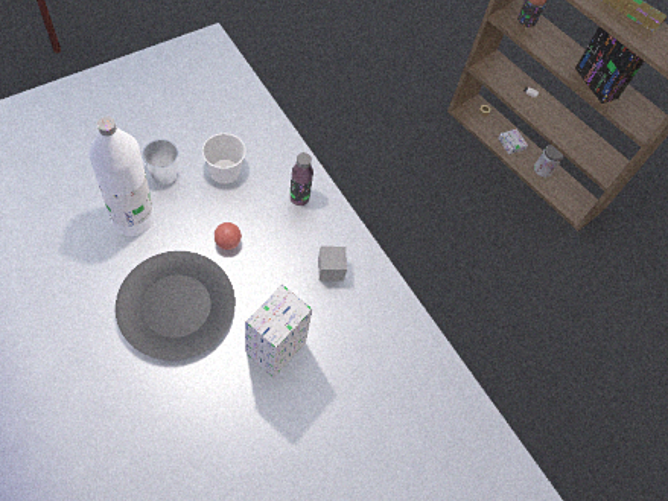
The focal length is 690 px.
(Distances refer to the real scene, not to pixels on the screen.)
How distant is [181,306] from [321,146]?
4.314 ft

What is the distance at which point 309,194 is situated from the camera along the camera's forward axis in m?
1.452

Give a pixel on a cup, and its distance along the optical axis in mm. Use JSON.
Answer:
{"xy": [160, 157], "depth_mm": 1457}

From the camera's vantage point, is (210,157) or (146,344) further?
(210,157)

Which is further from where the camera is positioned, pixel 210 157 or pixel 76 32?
pixel 76 32

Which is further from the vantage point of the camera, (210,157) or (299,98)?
(299,98)

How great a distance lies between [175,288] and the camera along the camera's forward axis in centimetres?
134.8

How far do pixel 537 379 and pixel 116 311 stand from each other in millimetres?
1408

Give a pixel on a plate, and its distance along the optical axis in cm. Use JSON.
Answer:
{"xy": [175, 305], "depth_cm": 133.1}

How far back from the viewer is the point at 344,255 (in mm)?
1369

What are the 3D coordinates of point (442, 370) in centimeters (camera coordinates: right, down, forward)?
(20.7, 23.0, 133.2)

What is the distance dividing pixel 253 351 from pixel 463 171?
4.949 feet

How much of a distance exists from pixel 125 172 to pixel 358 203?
4.267ft

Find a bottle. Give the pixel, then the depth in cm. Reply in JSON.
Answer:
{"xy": [122, 178], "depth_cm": 121.8}

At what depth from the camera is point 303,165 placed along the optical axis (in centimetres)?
135.1

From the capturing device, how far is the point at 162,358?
4.156ft

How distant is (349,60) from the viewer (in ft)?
8.999

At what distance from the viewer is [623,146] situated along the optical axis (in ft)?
8.783

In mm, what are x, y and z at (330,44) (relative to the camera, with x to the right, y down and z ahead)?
(-13, -840, 2772)

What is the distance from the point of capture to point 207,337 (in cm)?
129.9
